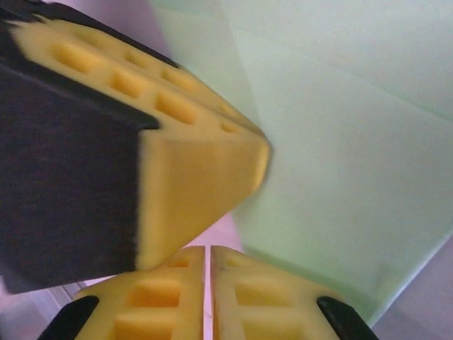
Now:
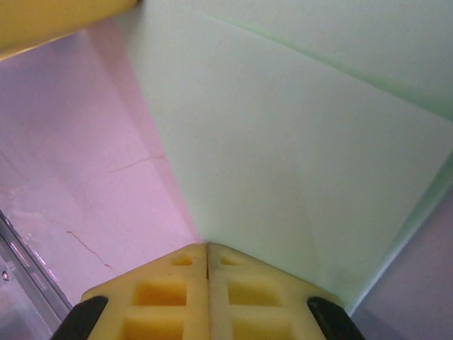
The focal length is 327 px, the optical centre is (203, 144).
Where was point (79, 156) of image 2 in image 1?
hidden
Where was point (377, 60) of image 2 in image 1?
[425, 86]
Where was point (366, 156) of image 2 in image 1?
[411, 167]
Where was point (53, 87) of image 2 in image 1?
hidden
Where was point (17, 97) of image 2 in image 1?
hidden
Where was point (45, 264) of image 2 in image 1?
hidden
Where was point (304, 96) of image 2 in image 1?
[354, 113]
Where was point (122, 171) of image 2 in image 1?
hidden
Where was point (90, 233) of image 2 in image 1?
hidden
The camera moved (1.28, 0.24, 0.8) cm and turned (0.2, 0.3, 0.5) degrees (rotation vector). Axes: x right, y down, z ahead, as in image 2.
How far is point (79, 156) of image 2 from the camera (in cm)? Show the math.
Match in image 1: hidden, so can't triangulate
Depth ~ 13.4 cm
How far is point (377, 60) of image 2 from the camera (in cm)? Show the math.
Match in image 1: (425, 86)
Lens distortion: small
Corrected for the turn = (425, 86) rotated by (-0.2, -0.3, -0.5) degrees = (422, 85)
Parallax in x = 422 - 377 = 45 px
Pixels from centre = 422 - 203 = 219 px
Depth = (focal length * move right - pixels from centre * move ahead) / parallax = (327 * 1.28 - 219 * 0.8) / 45 = (418.56 - 175.2) / 45 = 243.36 / 45 = 5.4 cm
